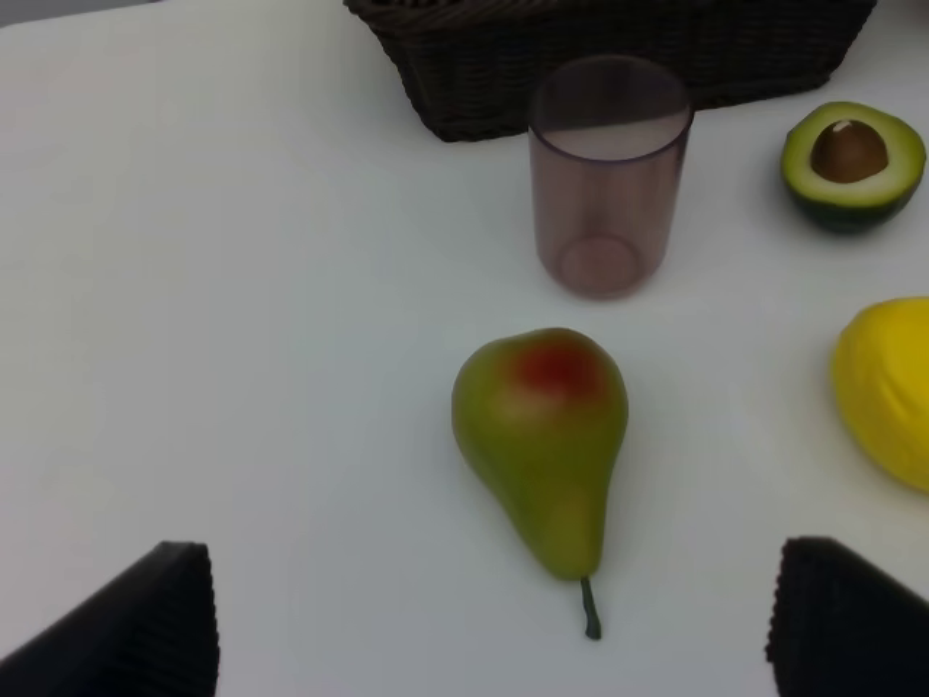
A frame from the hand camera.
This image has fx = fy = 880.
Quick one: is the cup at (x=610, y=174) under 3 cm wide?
nope
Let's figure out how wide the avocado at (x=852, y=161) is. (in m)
Somewhere near 0.063 m.
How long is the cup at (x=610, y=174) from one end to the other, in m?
0.111 m end to end.
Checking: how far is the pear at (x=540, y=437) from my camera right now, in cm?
Roughly 33.3 cm.
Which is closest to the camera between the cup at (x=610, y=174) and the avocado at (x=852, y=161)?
the cup
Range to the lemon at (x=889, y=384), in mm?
Estimated at 343 mm.
